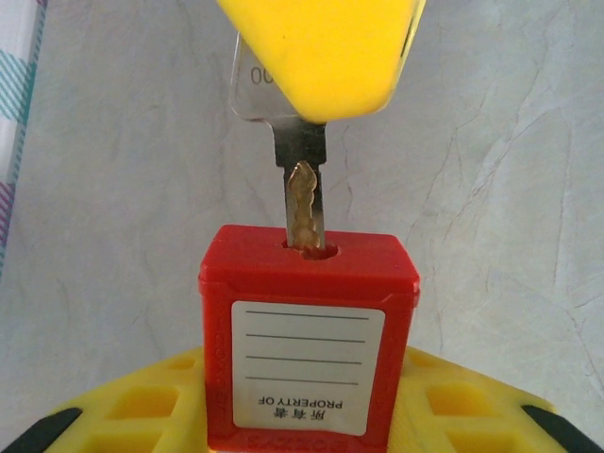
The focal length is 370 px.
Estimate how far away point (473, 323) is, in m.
0.249
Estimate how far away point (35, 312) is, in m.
0.450
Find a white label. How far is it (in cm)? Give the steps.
Pixel: (305, 359)
Endpoints: (233, 364), (374, 373)
Size in pixels = sqrt((374 - 233)^2 + (373 - 364)^2) = 141 px
Physical size ≈ 2.5 cm
Distance from the camera = focal length * physical size / size in pixels = 370 * 2.5 / 141 = 6.6 cm
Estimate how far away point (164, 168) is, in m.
0.384
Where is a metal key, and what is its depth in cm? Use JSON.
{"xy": [257, 98], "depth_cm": 6.8}
